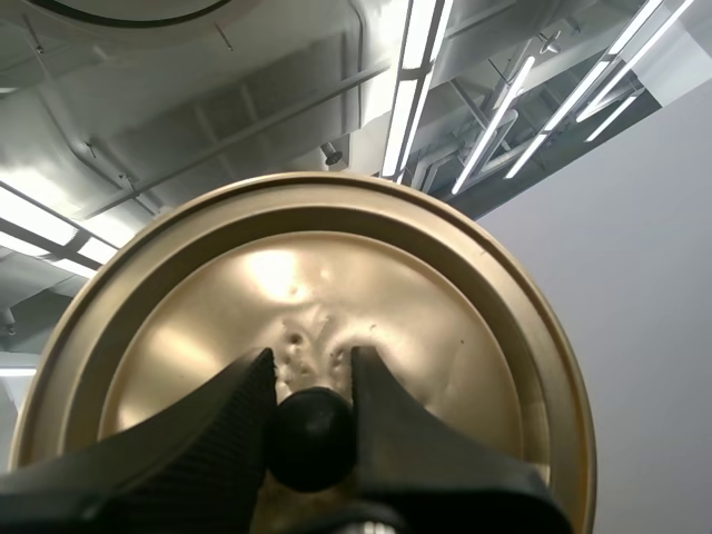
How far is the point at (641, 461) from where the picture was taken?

About 48.5 centimeters.

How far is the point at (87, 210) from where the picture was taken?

About 204.6 centimeters.

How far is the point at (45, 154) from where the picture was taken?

About 170.5 centimeters.

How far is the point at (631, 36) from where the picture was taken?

About 331.4 centimeters.

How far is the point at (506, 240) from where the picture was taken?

About 53.6 centimeters.

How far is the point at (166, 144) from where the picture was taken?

About 196.9 centimeters.

